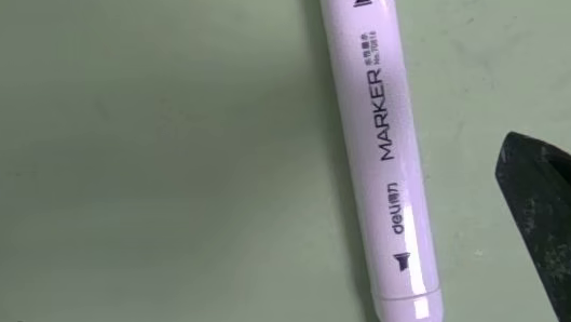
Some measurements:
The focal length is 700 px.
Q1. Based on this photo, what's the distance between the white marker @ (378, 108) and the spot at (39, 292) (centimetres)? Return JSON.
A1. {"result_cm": 9.7}

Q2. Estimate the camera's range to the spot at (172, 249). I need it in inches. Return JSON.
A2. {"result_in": 7.0}

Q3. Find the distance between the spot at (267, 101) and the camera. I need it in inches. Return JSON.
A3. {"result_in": 6.9}

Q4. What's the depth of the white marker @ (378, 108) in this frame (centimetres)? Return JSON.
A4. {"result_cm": 16.3}

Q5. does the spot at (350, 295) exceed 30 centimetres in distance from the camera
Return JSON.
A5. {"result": false}

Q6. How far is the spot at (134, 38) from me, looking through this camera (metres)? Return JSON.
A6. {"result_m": 0.170}

